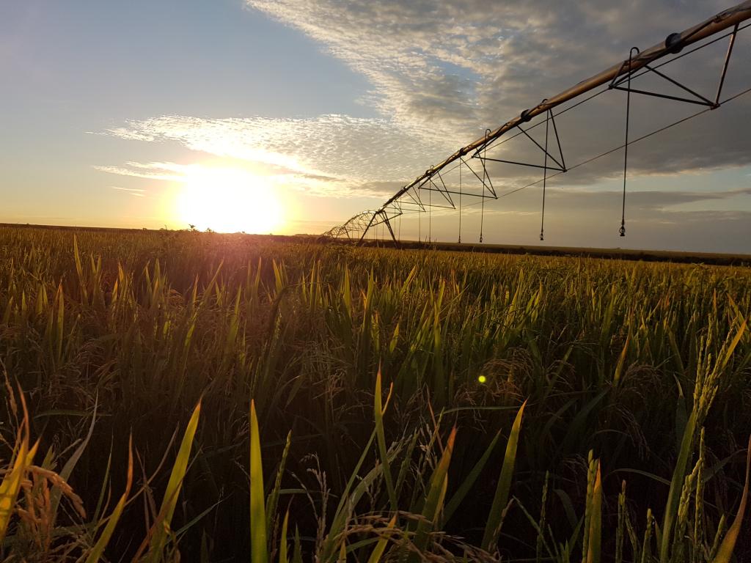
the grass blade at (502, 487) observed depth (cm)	70.8
